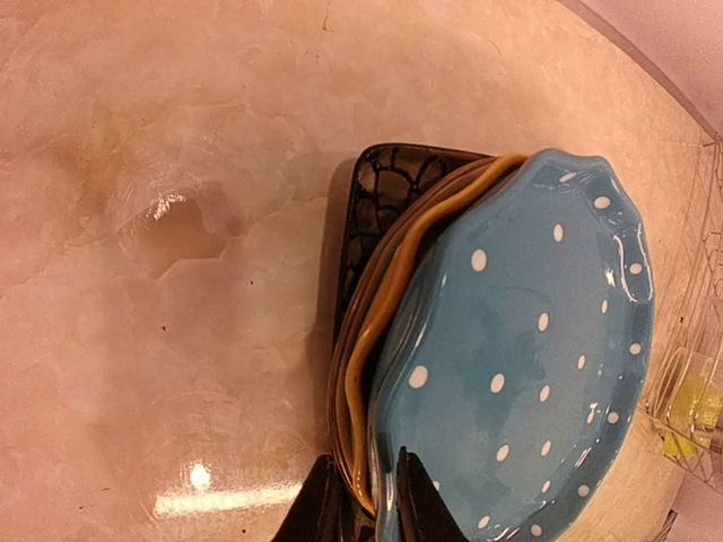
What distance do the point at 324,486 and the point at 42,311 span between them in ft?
0.416

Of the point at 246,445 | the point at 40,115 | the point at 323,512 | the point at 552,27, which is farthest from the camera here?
the point at 552,27

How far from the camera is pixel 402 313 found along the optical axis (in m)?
0.116

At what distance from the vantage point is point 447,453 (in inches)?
5.22

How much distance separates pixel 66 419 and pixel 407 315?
0.472 ft

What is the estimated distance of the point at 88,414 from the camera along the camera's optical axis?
0.129 m

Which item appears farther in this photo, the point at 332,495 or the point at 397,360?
the point at 397,360

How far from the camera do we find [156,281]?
0.139 meters

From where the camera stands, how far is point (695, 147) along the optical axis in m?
0.358

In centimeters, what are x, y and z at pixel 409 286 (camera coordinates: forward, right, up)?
(11.9, 1.4, -0.4)

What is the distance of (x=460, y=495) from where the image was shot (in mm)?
139

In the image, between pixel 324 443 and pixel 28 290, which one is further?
pixel 324 443

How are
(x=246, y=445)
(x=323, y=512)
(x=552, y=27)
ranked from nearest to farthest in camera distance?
1. (x=323, y=512)
2. (x=246, y=445)
3. (x=552, y=27)

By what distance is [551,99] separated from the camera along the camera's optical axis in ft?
0.734

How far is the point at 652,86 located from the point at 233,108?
392 mm

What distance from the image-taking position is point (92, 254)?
0.127 m

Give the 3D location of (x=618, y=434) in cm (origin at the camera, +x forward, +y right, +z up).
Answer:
(19.2, 15.3, -9.7)

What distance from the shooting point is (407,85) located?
0.582ft

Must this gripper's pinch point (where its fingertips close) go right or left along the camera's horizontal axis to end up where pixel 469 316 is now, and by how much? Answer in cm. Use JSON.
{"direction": "right", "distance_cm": 3.5}

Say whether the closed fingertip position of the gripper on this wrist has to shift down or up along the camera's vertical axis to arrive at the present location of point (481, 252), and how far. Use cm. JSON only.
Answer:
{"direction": "up", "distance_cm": 5.7}

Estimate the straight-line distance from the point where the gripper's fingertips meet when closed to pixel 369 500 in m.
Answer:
0.032

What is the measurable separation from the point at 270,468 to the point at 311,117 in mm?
157

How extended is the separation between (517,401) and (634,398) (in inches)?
4.36

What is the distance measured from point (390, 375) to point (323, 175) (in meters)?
0.092

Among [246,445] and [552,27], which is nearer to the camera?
[246,445]

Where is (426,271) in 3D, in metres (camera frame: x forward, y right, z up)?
(0.117, 0.019, 0.000)

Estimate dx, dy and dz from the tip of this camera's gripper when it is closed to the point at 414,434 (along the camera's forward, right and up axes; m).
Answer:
(0.029, 0.016, -0.002)
